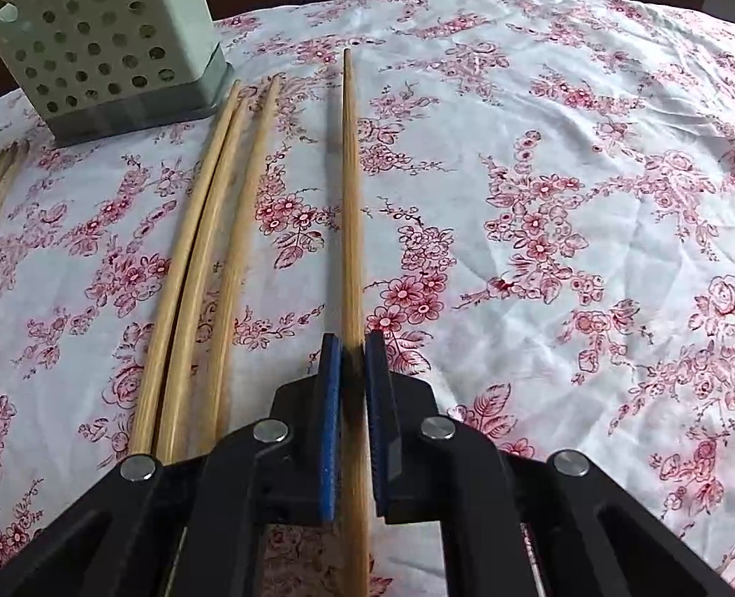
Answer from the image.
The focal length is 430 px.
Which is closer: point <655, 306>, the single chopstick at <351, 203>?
point <655, 306>
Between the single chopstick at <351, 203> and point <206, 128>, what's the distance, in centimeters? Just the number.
10.5
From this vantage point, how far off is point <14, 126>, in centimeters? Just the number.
25.4
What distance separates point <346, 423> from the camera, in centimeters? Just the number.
12.1
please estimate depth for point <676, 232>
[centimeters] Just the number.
14.2
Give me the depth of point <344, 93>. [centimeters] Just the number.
20.5
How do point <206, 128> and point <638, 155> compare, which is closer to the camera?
point <638, 155>
